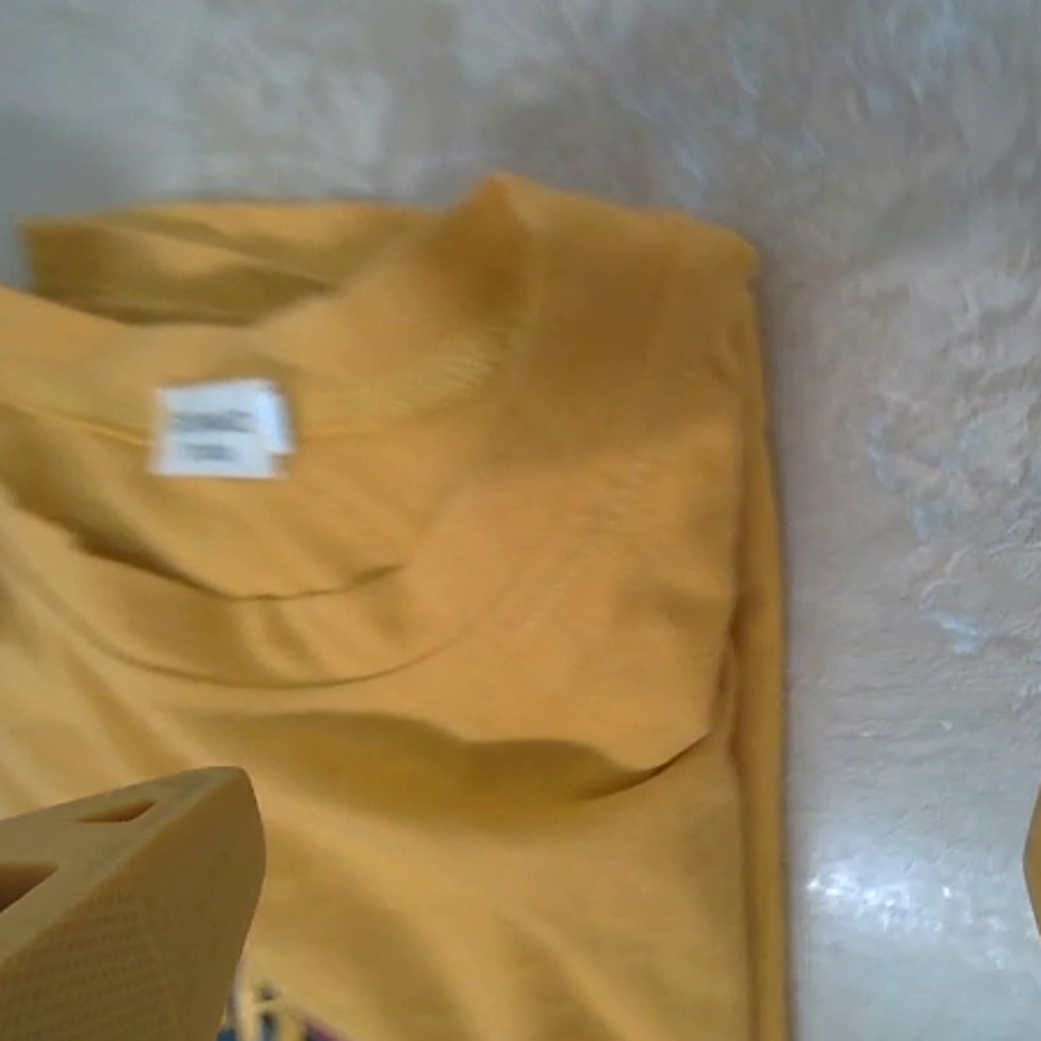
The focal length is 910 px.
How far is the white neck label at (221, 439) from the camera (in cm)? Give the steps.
True span ~ 1.7 cm
Edge pixels: (221, 382), (221, 476)
Span in the image = 476 - 382 = 94 px
Distance = focal length * true span / span in the image = 910 * 1.7 / 94 = 16.5 cm
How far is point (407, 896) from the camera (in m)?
0.159
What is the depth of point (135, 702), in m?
0.180
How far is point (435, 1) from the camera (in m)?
0.167
